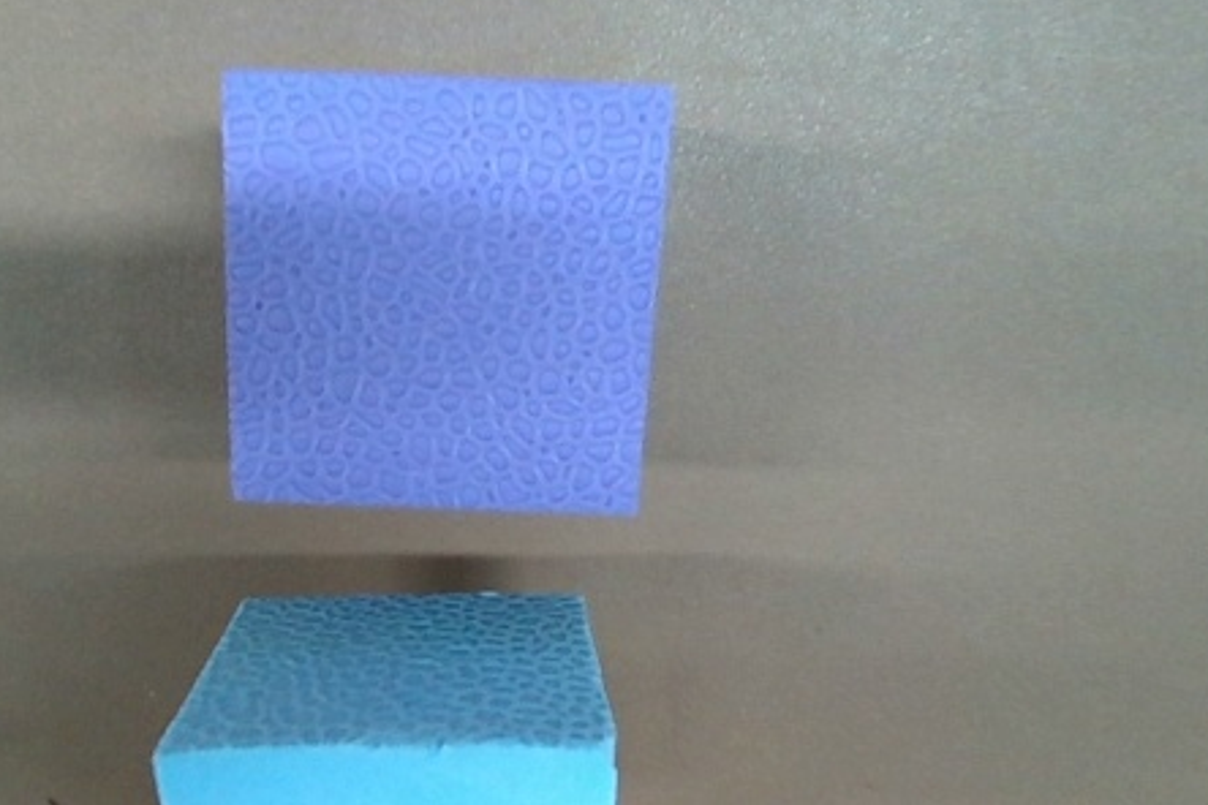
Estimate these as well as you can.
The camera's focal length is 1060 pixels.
Q: What's the grasp width for the purple block at (444, 240)? Use mm. Digits only.
A: 59
Q: Camera distance of the purple block at (444, 240)? Use mm. Digits only.
A: 143
Q: What's the range from the camera to the blue block at (390, 765)? Use mm. Digits only.
A: 130
